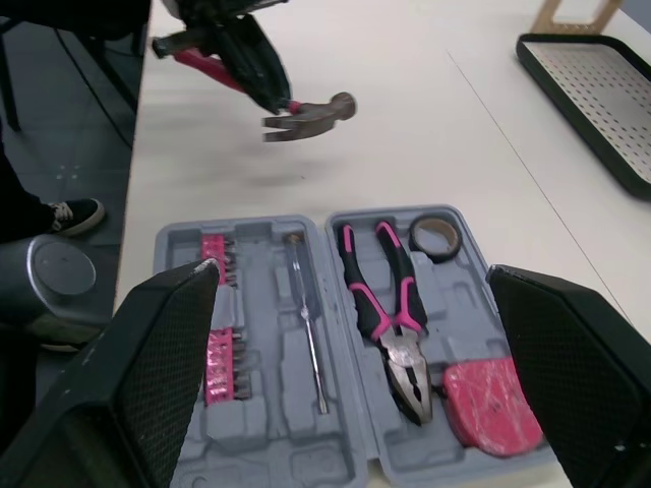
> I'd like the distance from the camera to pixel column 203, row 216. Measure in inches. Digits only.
13.3
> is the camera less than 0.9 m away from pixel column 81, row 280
Yes
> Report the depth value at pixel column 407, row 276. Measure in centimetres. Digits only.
30.0
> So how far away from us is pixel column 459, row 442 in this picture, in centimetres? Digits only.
24.4
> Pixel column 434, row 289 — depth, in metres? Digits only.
0.302
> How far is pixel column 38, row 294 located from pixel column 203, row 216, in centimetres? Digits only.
15.5
